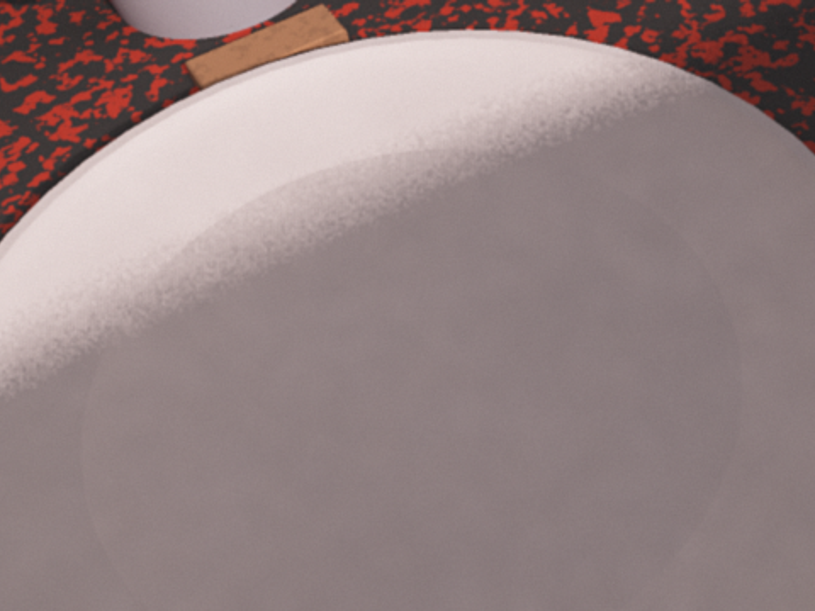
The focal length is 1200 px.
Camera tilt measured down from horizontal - 48 deg
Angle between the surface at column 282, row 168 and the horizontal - 14 deg
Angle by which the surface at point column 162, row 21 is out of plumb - 9 deg
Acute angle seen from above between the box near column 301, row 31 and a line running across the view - 27 deg
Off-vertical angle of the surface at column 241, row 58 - 90 deg
